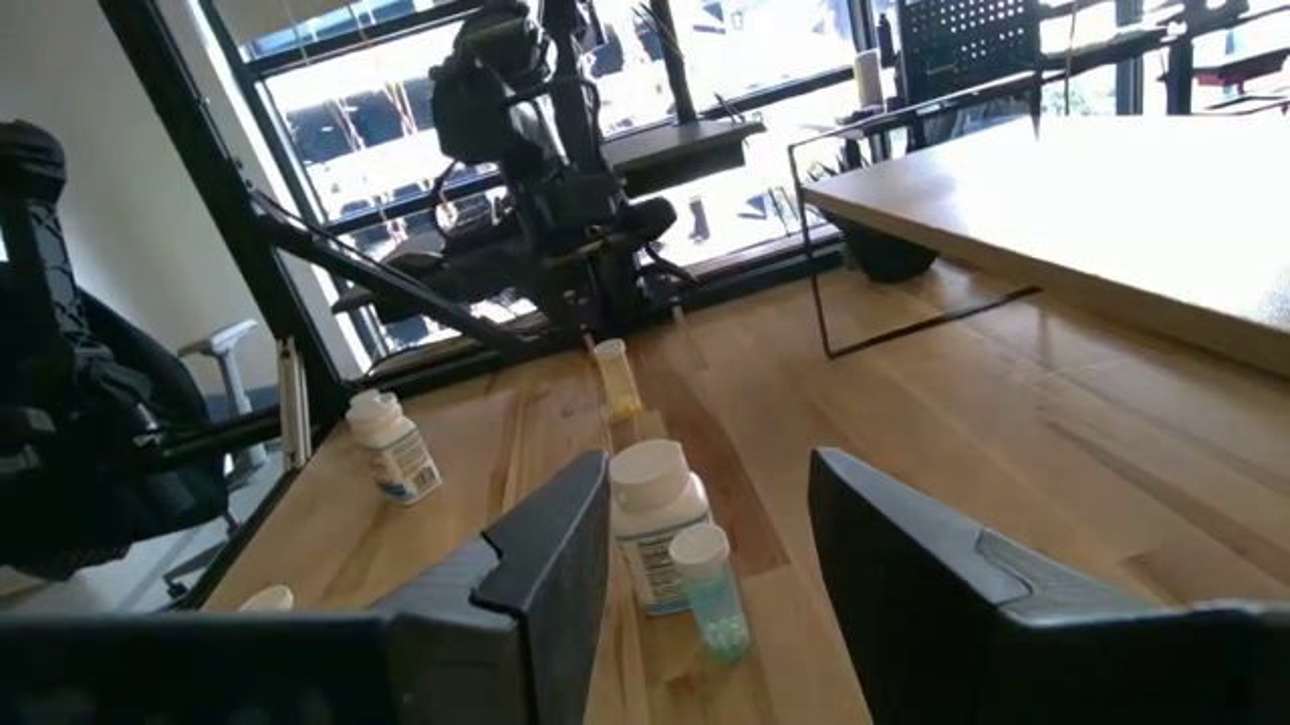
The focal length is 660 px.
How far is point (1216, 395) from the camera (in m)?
0.381
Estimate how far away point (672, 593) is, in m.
0.331
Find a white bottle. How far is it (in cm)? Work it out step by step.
Location: (388, 436)
Opposite edges: (365, 393), (418, 499)
Size in pixels = sqrt((418 - 365)**2 + (499 - 393)**2) = 119 px
Actual size ~ 9.4 cm
Depth = focal length * actual size / size in pixels = 660 * 9.4 / 119 = 52.1 cm
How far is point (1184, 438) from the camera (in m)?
0.357
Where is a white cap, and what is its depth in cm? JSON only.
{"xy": [652, 466], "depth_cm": 31.9}
